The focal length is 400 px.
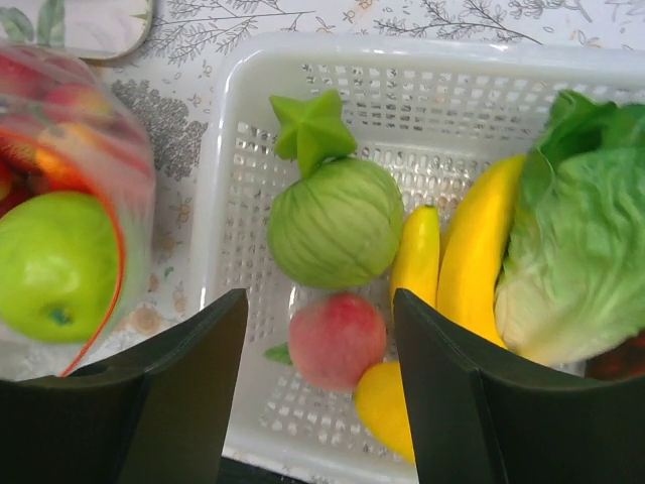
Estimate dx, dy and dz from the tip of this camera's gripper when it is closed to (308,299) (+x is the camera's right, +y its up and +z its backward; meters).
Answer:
(-0.011, -0.027, -0.191)

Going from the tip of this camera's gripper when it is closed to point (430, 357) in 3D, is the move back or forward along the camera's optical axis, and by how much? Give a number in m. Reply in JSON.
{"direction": "back", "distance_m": 0.053}

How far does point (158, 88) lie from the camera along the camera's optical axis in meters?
0.360

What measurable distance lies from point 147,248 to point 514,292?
9.09 inches

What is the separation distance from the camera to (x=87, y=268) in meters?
0.196

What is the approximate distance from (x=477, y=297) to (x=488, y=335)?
0.026 m

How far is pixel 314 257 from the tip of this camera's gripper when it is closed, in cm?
9.2

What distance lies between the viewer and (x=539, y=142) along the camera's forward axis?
0.201m

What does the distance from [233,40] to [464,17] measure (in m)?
0.192

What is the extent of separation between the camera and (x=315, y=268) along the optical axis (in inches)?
9.68

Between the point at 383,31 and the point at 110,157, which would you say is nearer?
the point at 110,157

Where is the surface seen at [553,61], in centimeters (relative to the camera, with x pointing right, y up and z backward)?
(12.0, 9.7, -20.4)

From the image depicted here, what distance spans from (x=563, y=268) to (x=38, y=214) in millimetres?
276

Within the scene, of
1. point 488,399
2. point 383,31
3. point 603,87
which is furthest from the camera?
point 383,31

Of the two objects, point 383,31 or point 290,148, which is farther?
point 383,31

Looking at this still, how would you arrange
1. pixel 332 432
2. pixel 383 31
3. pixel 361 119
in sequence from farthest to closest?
1. pixel 383 31
2. pixel 361 119
3. pixel 332 432

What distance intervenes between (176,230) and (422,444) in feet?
1.050

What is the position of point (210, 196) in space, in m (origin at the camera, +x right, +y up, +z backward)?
(-0.070, 0.031, -0.247)

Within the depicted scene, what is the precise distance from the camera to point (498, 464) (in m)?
0.064

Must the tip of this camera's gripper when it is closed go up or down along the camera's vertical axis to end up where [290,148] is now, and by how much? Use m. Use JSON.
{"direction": "up", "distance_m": 0.076}

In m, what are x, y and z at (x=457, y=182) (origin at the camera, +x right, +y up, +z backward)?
(0.107, 0.052, -0.316)

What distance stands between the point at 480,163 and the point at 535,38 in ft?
0.334

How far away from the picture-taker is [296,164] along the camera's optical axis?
31.2 centimetres

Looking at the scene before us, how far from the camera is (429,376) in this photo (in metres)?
0.096

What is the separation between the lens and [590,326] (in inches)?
8.64

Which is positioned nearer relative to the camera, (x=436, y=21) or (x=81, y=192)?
(x=81, y=192)

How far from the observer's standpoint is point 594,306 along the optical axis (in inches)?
8.41
